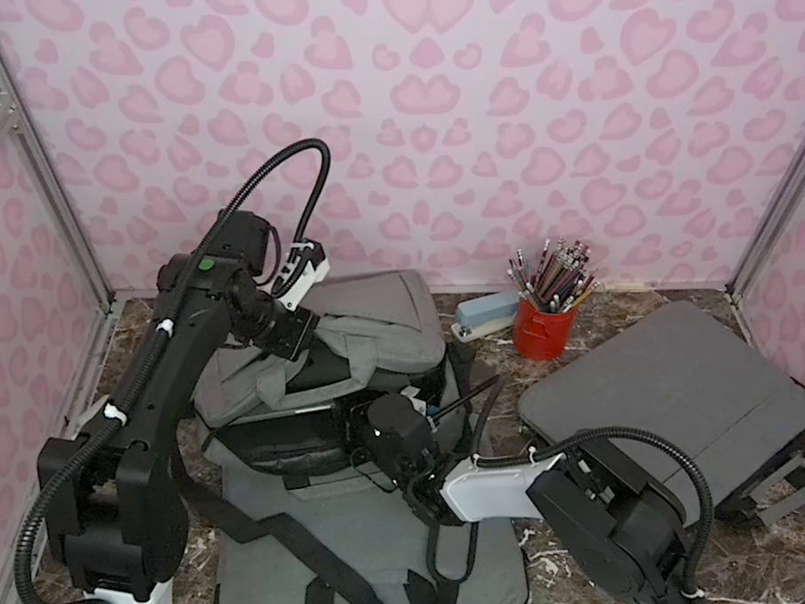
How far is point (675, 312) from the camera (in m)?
1.20
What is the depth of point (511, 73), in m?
0.97
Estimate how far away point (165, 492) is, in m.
0.52
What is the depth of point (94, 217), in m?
1.14
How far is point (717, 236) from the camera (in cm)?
119.0
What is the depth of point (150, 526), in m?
0.51
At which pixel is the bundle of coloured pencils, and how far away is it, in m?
(562, 278), 1.045 m
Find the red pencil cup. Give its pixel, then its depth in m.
(538, 334), 1.074 m
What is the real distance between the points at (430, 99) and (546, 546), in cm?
66.7
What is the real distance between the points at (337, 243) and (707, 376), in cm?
65.6
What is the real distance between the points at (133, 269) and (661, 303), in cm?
96.6
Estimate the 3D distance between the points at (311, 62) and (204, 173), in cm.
26.0
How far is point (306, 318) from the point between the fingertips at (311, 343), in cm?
11.0
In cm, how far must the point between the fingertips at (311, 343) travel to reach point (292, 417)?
13.4
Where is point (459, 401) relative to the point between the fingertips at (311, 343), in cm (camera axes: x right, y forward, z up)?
20.5, 3.5, -8.2
